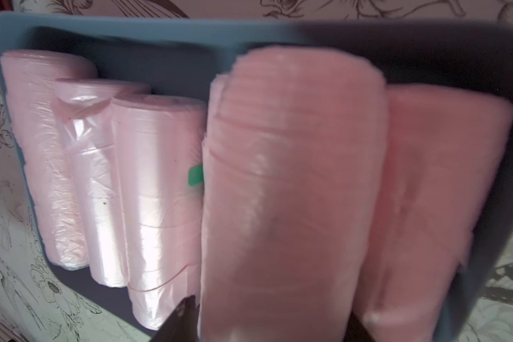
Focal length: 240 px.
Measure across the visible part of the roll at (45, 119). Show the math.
True size ≈ 12.1 cm
Edge pixels: (40, 234), (49, 51)
Size in the image = √((49 - 40)² + (234 - 51)²) = 183 px
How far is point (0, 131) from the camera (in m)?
0.255
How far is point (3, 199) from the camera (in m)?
0.299
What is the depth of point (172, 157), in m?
0.115
